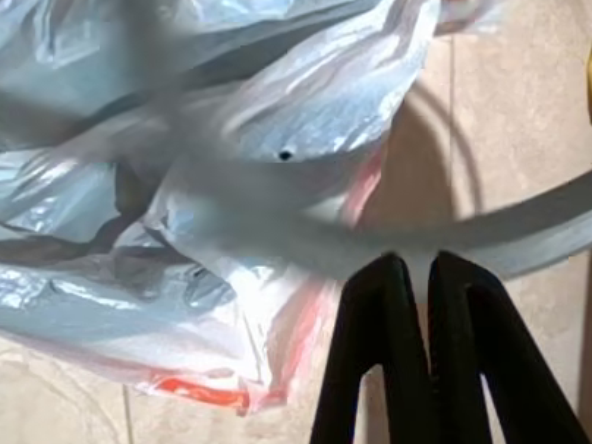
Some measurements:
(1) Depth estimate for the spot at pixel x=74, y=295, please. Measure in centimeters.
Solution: about 37.9 cm
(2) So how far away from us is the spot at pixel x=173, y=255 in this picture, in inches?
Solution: about 16.6 in
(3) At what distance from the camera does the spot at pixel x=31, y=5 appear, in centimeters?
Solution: about 46.5 cm
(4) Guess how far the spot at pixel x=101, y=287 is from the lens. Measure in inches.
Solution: about 15.3 in
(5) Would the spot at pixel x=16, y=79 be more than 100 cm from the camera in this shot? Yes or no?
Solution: no
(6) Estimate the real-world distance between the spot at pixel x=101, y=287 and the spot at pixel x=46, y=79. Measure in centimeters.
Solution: about 13.5 cm
